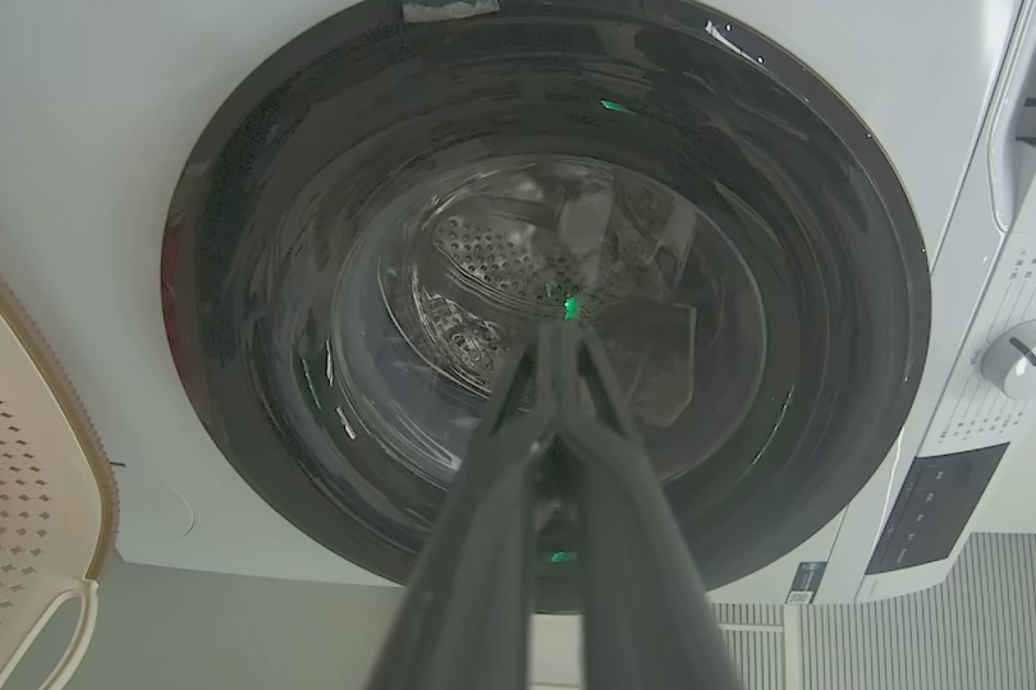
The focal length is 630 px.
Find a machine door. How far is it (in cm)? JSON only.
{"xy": [265, 244], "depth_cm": 39.5}
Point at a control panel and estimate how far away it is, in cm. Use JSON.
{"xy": [1012, 293], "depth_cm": 43.3}
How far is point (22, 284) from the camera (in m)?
0.459
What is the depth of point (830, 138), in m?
0.332
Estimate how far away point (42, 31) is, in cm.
35.7
